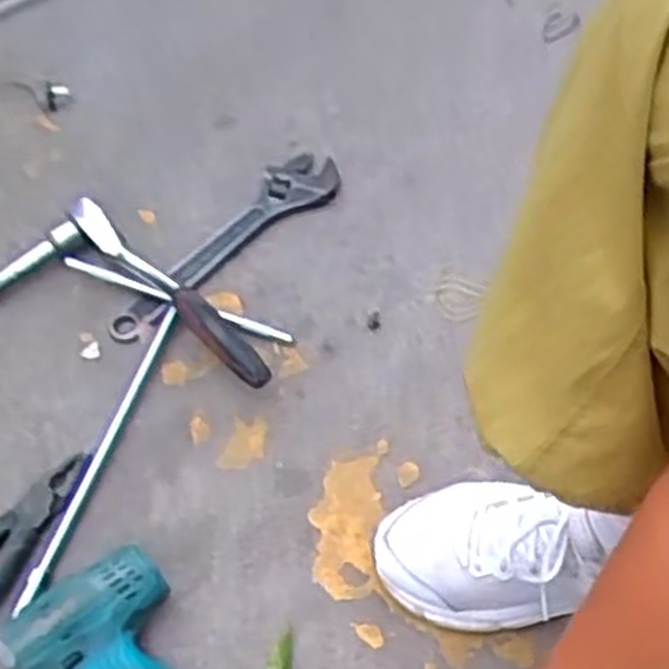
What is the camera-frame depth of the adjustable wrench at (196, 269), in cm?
84.3
